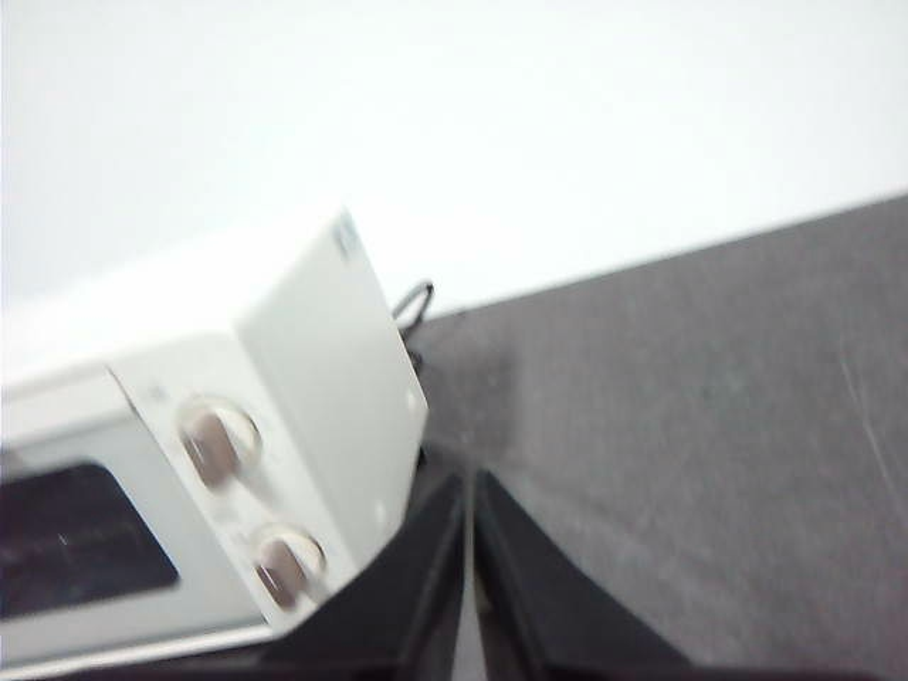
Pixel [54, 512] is 131 millimetres above the work surface.
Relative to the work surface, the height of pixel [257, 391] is 171 millimetres.
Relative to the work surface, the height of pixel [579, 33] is 252 millimetres.
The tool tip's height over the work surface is 201 millimetres.
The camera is 275 millimetres above the work surface.
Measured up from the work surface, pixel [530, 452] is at 0 millimetres.
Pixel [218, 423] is 162 millimetres above the work surface.
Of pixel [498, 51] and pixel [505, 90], pixel [498, 51] is higher.
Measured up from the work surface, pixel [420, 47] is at 287 millimetres.
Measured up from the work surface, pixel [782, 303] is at 0 millimetres.
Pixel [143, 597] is 65 millimetres above the work surface.
